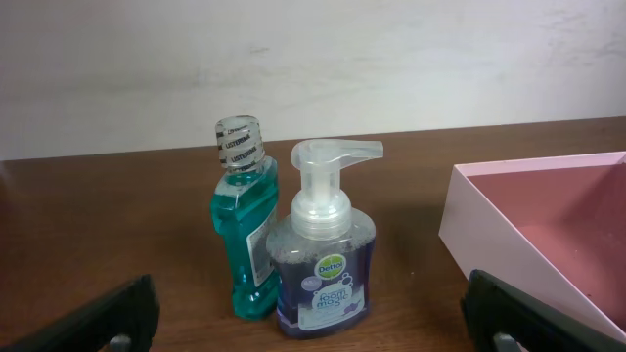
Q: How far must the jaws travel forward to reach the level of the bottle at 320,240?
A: 0.104 meters.
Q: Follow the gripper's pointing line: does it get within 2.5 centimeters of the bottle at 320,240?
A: No.
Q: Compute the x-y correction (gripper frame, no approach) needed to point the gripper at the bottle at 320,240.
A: Right: 0.005 meters; down: 0.061 meters.
